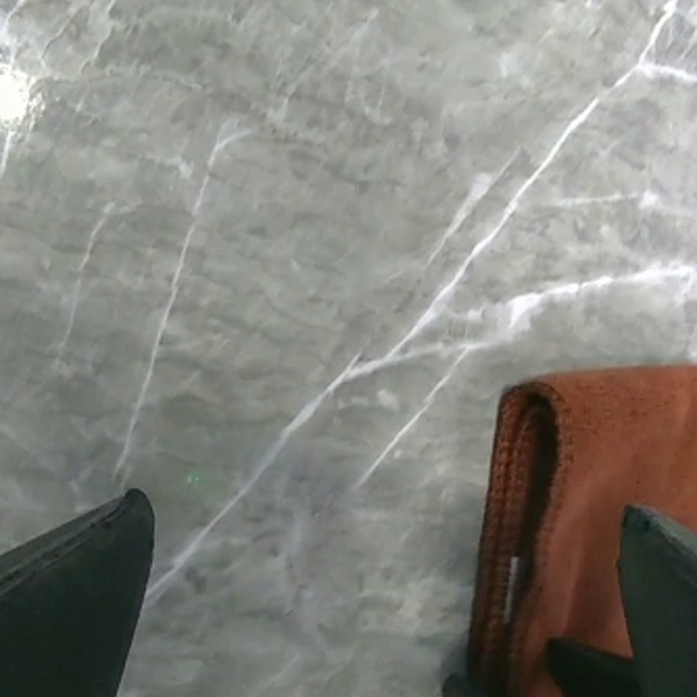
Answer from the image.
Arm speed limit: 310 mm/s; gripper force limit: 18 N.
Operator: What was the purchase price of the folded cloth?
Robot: Cannot be determined from the photo.
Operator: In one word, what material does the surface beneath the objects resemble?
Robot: Marble
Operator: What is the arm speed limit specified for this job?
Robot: 310 mm/s
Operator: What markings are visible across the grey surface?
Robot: The grey surface is marked with irregular white veins, several of which run diagonally.
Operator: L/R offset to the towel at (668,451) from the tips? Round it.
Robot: 4 in right
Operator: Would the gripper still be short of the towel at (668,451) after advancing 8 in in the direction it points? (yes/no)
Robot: No
